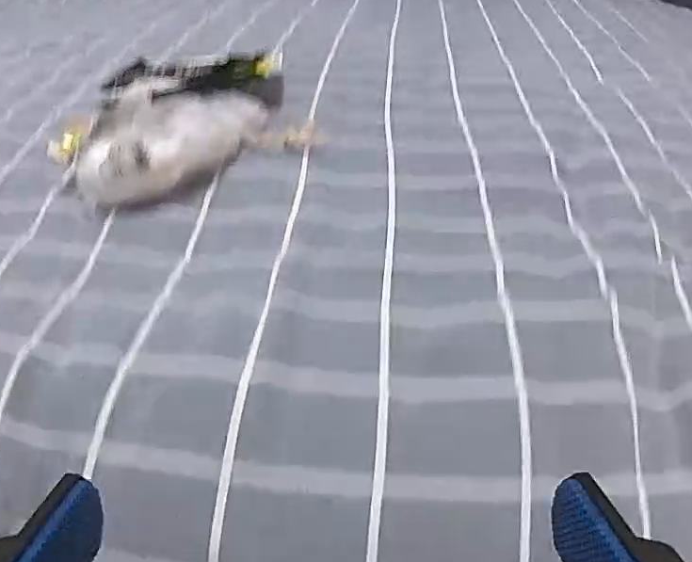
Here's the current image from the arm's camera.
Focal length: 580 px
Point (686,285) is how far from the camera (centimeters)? About 25.9 centimeters.
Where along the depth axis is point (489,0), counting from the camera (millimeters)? Roughly 681 millimeters from the viewpoint.
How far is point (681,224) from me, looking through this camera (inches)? Around 11.9 inches.
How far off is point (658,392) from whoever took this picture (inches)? I'd estimate 8.1 inches.
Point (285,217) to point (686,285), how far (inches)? The distance is about 8.2 inches.
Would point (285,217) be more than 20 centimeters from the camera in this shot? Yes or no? yes
